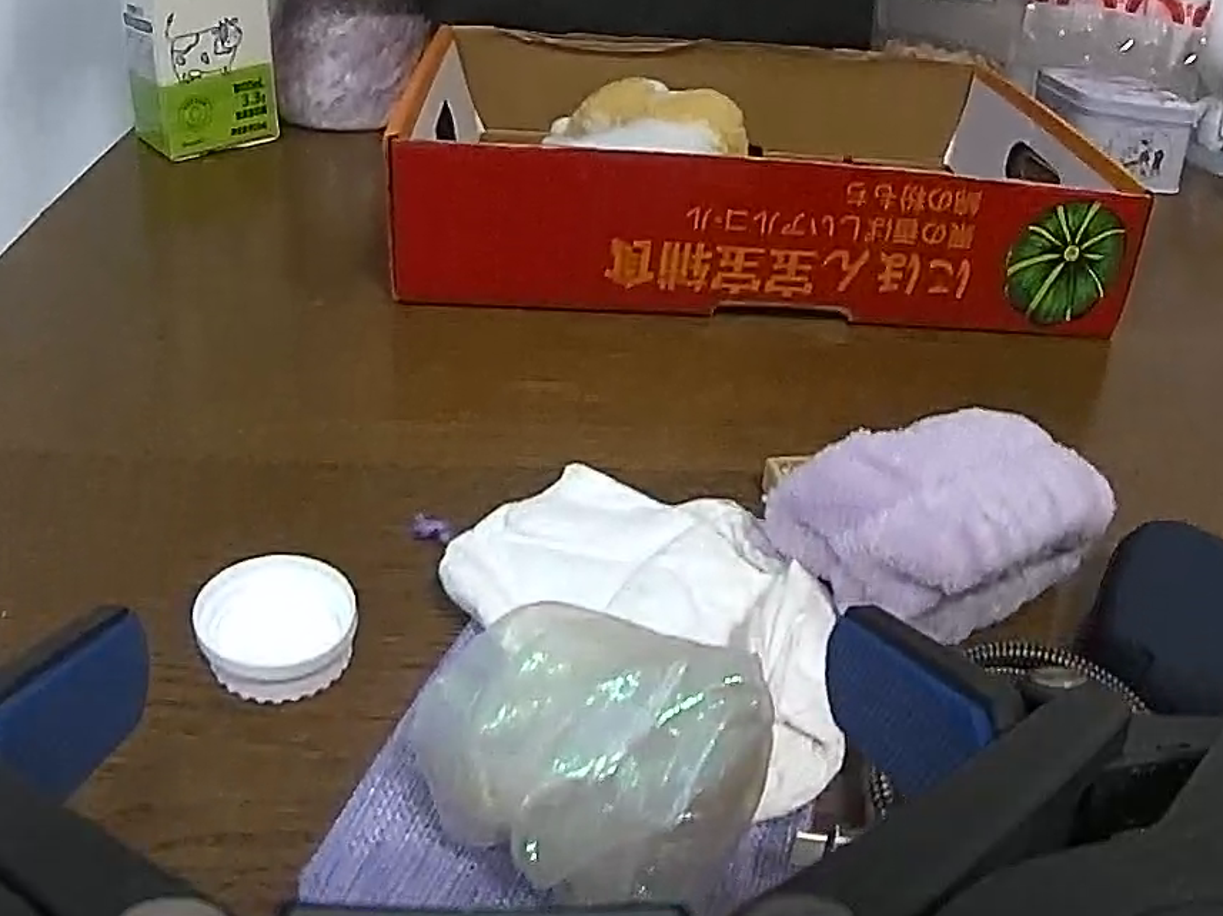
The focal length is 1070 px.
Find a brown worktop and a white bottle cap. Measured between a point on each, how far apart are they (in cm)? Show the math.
Brown worktop: at (153, 401), depth ≈ 37.6 cm
White bottle cap: at (273, 625), depth ≈ 25.2 cm
Offset across the image ≈ 8.5 cm
Depth offset = 37.6 - 25.2 = 12.4 cm
Distance = √(offset across the image² + depth offset²) = √(8.5² + 12.4²) = 15.0 cm
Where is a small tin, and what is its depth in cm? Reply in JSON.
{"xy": [1115, 123], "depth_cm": 59.1}
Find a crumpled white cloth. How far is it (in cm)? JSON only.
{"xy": [637, 560], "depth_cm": 26.8}
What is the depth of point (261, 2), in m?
0.595
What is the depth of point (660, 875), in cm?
17.1
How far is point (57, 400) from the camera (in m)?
0.376
